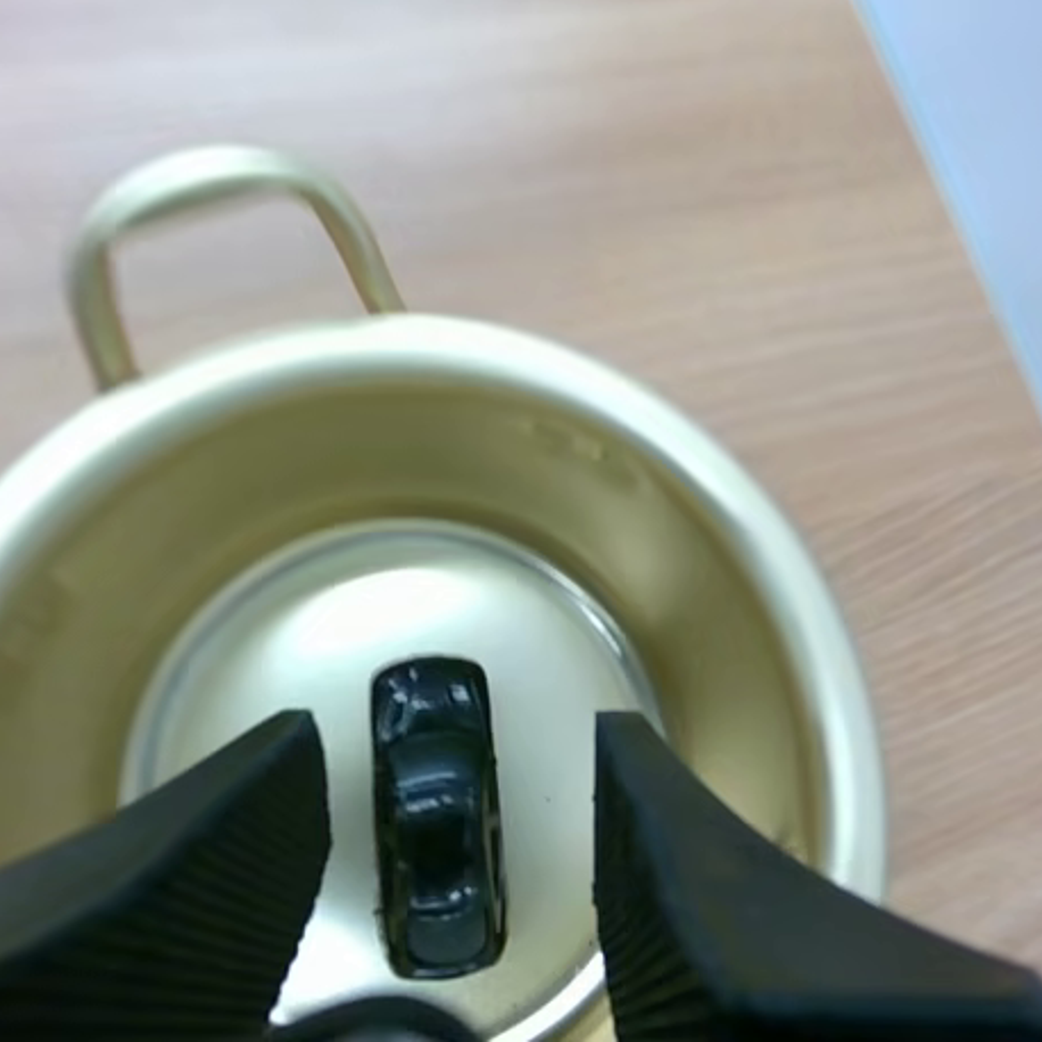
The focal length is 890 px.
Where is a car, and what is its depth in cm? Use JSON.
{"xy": [433, 813], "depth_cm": 16.5}
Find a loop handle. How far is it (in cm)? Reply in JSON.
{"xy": [212, 174], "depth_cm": 24.7}
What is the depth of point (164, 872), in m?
0.071
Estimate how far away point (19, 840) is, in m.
0.161
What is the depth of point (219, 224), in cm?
24.5
